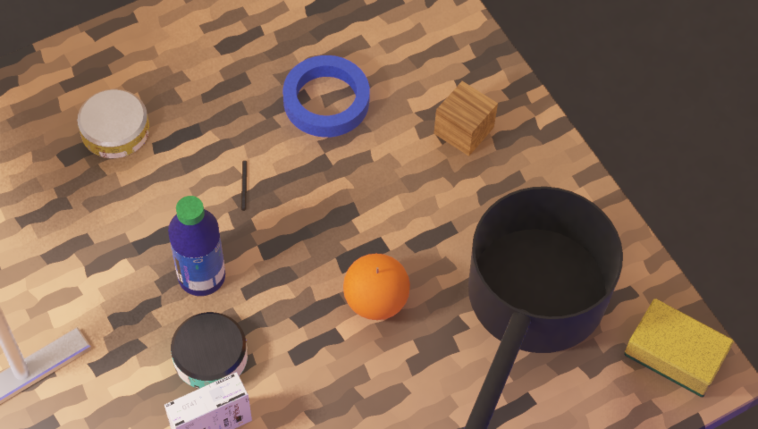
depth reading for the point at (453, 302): 6 feet.
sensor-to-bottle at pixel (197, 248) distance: 5 feet.
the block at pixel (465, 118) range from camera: 6 feet.
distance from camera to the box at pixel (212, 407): 5 feet.
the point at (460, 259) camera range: 6 feet.
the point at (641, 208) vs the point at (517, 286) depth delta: 3 feet.
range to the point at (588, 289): 6 feet.
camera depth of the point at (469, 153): 6 feet.
